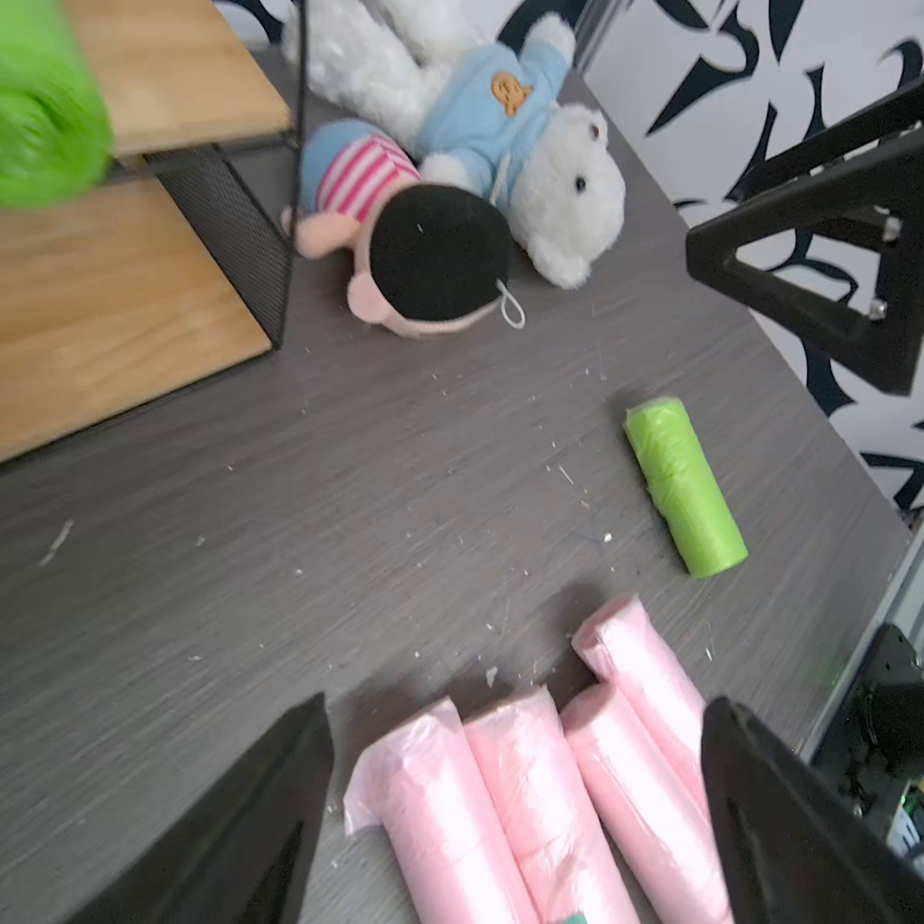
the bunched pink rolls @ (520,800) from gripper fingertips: 20.8 centimetres
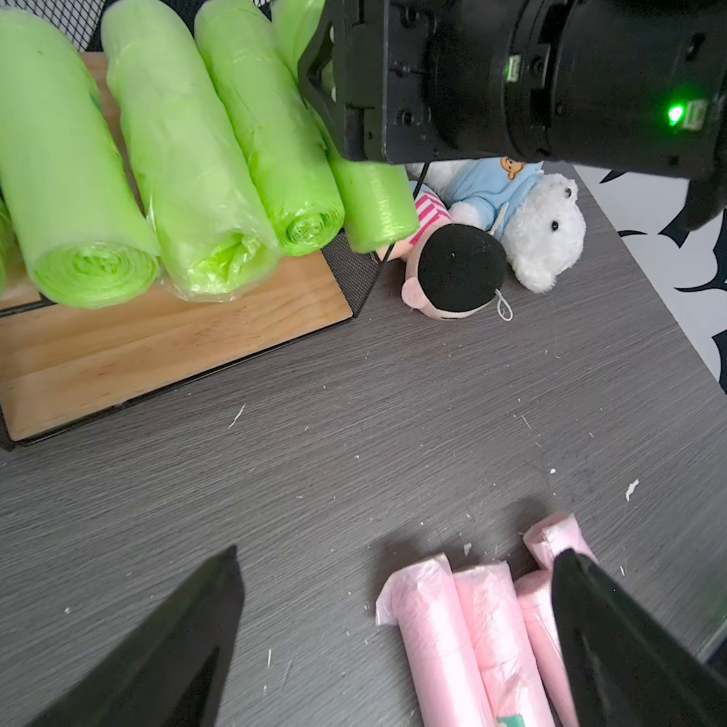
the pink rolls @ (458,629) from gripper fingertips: 26.6 centimetres
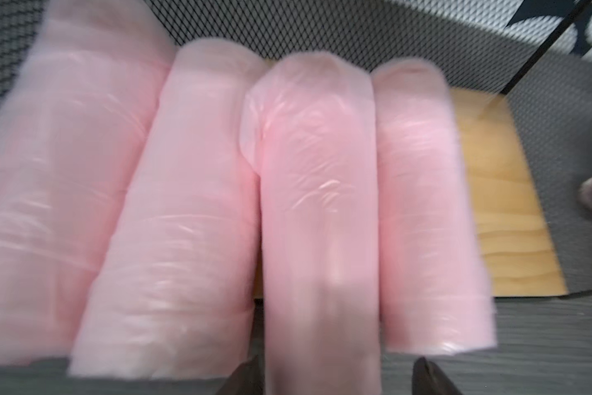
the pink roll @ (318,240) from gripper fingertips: 4.5 centimetres
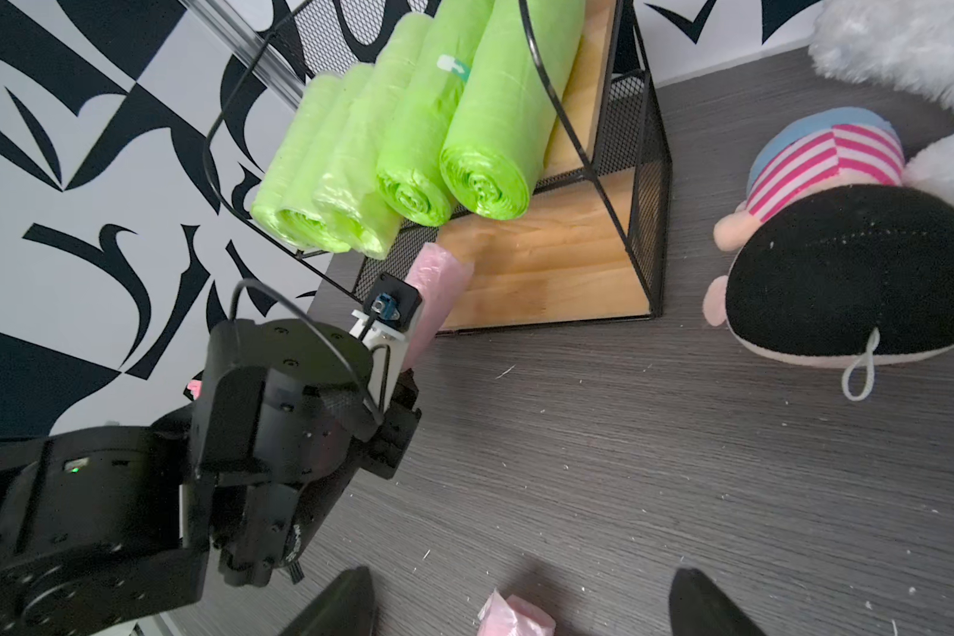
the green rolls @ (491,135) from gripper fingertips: 17.8 centimetres
